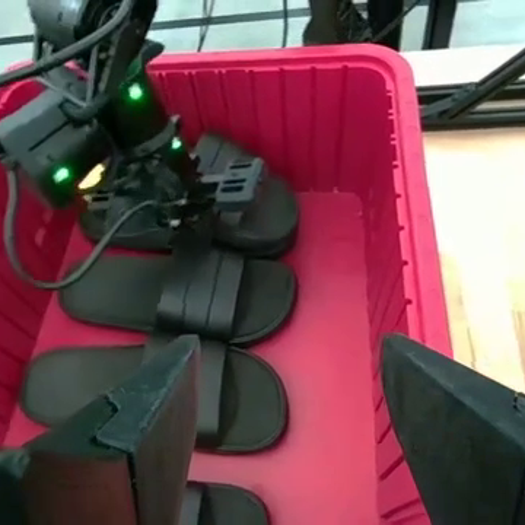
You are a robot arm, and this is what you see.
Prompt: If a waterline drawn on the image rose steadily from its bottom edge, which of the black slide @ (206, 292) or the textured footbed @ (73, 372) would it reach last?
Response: the black slide

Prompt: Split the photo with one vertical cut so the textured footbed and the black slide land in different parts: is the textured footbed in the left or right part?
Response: left

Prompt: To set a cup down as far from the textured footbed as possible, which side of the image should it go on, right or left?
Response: right

